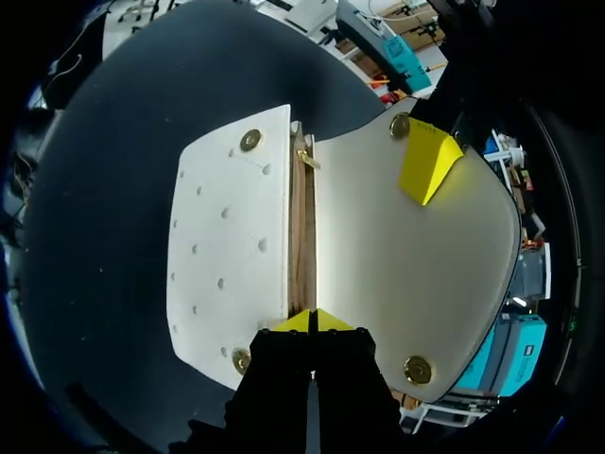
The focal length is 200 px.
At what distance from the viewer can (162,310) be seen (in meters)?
0.152

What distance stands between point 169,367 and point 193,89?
346 mm

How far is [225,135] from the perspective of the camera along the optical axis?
0.469 ft

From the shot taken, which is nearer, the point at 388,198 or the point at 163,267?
the point at 388,198

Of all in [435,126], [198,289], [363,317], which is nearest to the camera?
[435,126]

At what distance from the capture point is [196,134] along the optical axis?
7.45 inches

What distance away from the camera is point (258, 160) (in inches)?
4.93

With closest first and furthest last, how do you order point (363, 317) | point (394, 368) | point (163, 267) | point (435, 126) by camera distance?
point (435, 126)
point (394, 368)
point (363, 317)
point (163, 267)

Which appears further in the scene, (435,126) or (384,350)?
(384,350)

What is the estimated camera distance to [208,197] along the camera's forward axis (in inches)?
5.57

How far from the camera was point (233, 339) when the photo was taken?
0.117 metres

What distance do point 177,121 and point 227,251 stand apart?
0.188 meters

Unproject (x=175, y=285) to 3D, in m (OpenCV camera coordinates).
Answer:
(-0.129, 0.047, 0.151)

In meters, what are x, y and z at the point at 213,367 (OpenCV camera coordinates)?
(-0.084, 0.111, 0.125)

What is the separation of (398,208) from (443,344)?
78mm

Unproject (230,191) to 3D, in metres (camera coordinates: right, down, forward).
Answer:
(-0.059, -0.031, 0.132)

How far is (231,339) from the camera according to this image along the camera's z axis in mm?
118

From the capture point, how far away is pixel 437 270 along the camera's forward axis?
8.4cm

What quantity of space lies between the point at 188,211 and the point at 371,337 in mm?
167

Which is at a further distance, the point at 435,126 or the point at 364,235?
the point at 364,235

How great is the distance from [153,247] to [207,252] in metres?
0.085

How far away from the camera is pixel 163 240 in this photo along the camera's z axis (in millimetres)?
163

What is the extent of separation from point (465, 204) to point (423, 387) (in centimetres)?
10.1
